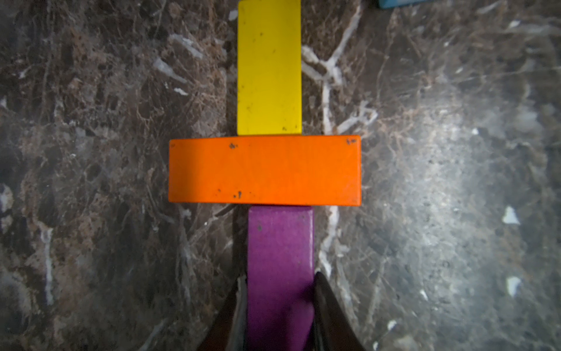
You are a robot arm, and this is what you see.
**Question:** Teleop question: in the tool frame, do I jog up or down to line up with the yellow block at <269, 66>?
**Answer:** up

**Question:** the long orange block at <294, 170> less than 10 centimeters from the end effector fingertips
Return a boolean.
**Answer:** true

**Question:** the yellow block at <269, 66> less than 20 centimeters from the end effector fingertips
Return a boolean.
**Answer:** true

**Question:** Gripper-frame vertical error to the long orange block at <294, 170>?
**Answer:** 4.9 centimeters up

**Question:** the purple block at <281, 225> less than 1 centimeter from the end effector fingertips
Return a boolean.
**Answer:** false

